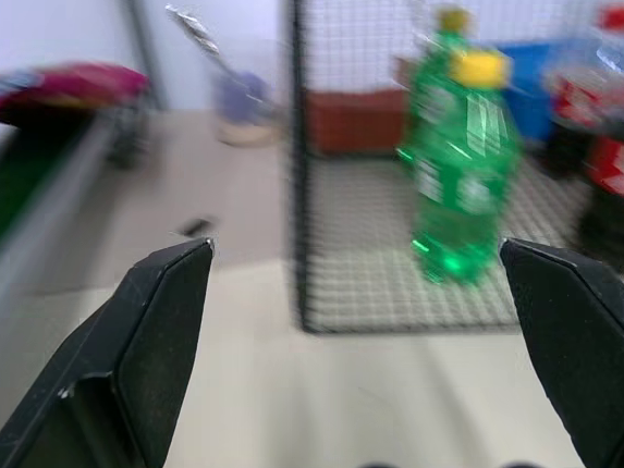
camera to point (438, 383) distance pls
1. 251 mm
2. 178 mm
3. 354 mm
4. 499 mm
-> 1
Any idea how far point (610, 60) is from point (438, 383)?
1. 319 mm
2. 214 mm
-> 1
Determine whether point (562, 159) or point (257, 441) is closer to the camera.
1. point (562, 159)
2. point (257, 441)
-> 2
